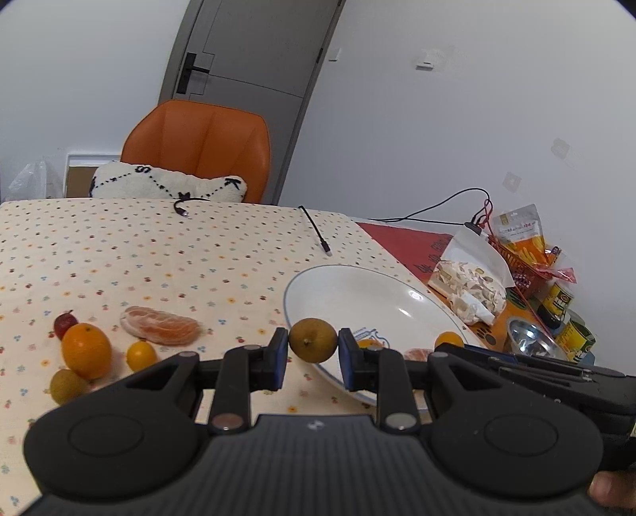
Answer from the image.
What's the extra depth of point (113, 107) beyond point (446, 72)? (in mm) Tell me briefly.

Point (113, 107) sits 237 mm further back.

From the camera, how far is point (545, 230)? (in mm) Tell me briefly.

Approximately 658 mm.

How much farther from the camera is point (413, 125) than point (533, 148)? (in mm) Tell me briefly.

Point (413, 125) sits 383 mm further back.

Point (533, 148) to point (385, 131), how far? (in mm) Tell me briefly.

My estimate is 659 mm.

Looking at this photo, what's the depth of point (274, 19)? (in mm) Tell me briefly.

1224 mm or so.

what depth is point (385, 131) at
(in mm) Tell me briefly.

Looks like 1164 mm.

